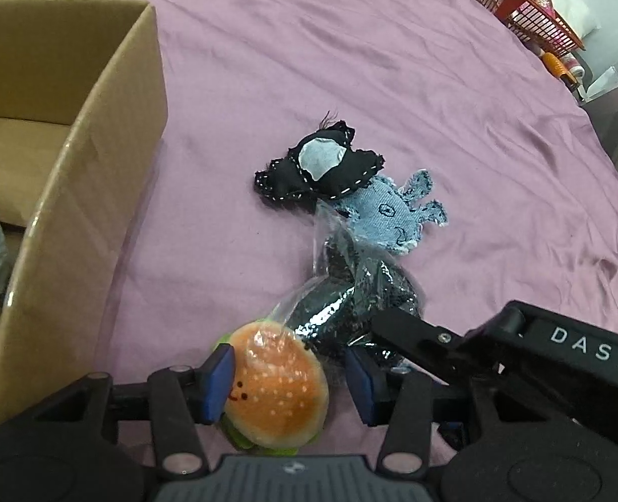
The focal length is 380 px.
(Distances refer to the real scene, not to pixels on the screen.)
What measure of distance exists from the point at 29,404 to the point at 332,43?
0.958 ft

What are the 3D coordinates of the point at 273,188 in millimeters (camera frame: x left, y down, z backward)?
(18, -33, -196)

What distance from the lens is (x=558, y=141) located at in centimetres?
32.2

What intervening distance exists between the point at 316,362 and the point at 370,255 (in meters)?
0.057

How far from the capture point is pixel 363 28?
0.280 m

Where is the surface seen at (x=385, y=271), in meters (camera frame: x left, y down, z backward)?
(-0.036, 0.009, -0.173)

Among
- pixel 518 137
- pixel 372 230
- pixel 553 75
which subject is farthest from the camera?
pixel 553 75

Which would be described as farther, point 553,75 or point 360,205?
point 553,75

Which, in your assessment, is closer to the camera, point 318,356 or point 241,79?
point 318,356

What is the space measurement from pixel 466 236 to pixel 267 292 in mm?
134

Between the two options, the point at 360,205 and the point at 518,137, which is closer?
the point at 360,205

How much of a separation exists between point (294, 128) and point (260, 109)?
24 millimetres

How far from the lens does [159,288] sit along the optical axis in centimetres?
16.6

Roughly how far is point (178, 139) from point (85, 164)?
0.366 ft

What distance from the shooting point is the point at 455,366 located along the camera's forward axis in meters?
0.114

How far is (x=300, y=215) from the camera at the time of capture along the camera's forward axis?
0.660 ft

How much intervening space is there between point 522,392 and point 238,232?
148 millimetres

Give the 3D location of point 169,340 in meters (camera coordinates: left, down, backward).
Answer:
(0.063, 0.040, -0.157)

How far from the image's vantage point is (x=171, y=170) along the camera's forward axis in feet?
0.628

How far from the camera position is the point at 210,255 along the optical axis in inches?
7.08

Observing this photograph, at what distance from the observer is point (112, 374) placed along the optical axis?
0.144 m

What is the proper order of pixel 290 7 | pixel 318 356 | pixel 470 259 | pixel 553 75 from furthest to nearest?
pixel 553 75
pixel 290 7
pixel 470 259
pixel 318 356

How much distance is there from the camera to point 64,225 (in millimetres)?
89
